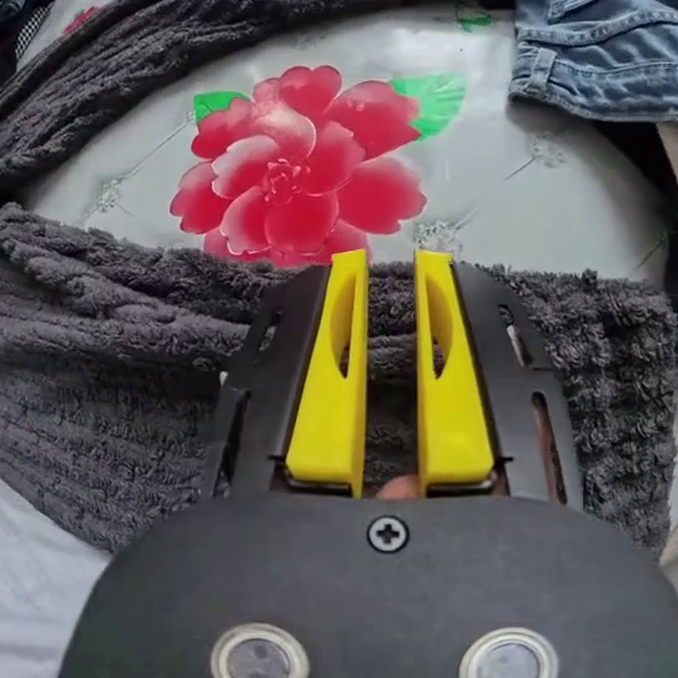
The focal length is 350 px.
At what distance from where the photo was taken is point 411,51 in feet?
0.714

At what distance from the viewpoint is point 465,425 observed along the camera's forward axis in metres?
0.069

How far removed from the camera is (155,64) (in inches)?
9.77

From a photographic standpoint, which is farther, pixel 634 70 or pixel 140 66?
pixel 140 66

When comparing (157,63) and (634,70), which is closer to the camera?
(634,70)

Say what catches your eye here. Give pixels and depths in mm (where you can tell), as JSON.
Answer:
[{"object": "bed", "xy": [511, 151], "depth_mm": 201}, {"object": "gray scarf", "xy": [111, 326]}]

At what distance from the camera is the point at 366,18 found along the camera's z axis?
228 millimetres

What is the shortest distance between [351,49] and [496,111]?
5.39 inches

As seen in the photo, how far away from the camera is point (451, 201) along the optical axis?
209mm

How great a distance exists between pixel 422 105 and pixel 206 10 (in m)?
0.242

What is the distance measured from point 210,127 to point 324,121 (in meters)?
0.101

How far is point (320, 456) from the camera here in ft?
0.223

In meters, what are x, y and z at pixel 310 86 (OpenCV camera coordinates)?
(-0.028, -0.199, 0.233)

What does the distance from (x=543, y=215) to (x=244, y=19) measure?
1.029ft

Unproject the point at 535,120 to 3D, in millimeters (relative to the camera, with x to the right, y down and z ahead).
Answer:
(144, -156, 197)

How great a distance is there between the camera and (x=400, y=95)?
218 millimetres

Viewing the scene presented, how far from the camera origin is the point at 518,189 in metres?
0.200
